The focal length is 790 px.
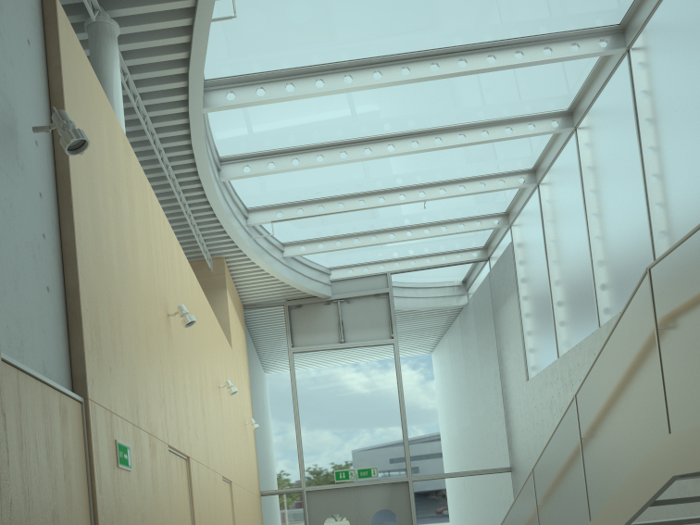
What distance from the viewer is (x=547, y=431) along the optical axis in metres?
12.0

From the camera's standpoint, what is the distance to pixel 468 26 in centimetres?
861

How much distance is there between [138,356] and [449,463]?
1015 cm

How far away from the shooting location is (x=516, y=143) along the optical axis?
1140 centimetres

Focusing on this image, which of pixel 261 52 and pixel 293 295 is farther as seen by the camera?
pixel 293 295

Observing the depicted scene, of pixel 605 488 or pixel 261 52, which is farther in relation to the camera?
pixel 261 52

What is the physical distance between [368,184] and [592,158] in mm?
3186

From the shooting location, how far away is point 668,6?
820cm

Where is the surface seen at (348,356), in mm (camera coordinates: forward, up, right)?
(14878, -1721, -29)

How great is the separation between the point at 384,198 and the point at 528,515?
5.87 metres

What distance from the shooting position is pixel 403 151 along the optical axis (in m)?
10.5

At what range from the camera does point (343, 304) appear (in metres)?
15.3

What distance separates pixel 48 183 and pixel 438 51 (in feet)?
18.6

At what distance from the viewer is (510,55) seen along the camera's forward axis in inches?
356

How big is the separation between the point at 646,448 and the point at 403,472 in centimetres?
979

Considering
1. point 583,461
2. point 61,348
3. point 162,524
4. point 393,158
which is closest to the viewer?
point 61,348

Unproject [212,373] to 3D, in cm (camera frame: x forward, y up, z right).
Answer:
(897, -124, -156)

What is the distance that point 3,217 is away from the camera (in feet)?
10.9

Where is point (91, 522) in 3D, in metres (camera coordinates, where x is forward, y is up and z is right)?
(3.61, -1.21, -1.25)

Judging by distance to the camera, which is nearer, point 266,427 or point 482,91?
point 482,91

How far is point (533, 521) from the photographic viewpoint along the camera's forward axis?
735 cm

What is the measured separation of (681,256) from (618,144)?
5.18 meters

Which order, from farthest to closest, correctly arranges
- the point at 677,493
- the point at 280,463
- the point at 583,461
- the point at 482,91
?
the point at 280,463
the point at 482,91
the point at 677,493
the point at 583,461
